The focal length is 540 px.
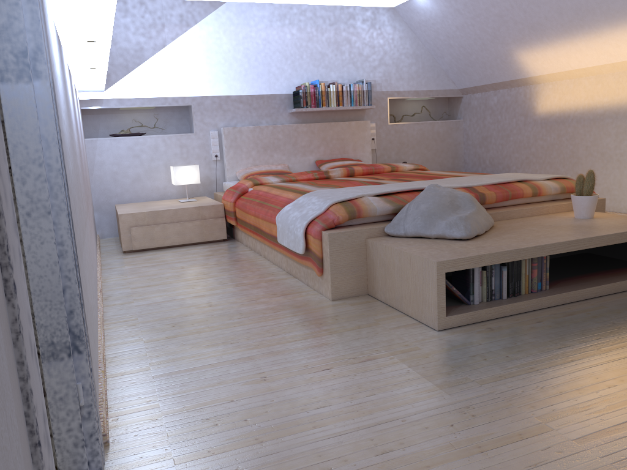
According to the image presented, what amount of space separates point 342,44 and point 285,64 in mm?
690

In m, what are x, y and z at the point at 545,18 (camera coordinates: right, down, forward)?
(1.97, -1.85, 4.63)

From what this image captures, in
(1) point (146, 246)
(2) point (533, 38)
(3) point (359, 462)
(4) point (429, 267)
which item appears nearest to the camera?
(3) point (359, 462)

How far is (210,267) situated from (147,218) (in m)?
1.03

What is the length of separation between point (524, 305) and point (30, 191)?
2.06 meters

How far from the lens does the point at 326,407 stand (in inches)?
67.7

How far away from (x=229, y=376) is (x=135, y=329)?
2.56 ft

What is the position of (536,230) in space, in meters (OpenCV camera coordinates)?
(1.15, -0.02, 2.80)

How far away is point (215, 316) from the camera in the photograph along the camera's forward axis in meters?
2.68

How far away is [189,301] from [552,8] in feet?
12.4

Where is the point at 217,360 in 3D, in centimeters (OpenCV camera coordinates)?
(-38, 49, 214)

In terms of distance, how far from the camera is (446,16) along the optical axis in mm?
5511

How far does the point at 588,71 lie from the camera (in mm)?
4794

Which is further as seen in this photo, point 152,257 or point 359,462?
point 152,257

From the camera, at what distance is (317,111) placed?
584 centimetres

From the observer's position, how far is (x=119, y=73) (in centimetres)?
507

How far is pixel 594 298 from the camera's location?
8.58ft

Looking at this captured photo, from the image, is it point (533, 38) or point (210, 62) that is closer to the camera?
point (533, 38)

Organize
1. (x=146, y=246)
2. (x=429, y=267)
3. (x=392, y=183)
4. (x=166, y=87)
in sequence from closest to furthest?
(x=429, y=267), (x=392, y=183), (x=146, y=246), (x=166, y=87)

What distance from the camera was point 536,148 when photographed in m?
5.51

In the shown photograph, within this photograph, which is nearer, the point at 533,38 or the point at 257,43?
the point at 533,38

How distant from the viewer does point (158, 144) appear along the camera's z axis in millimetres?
5291

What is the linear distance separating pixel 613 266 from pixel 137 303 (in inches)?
103
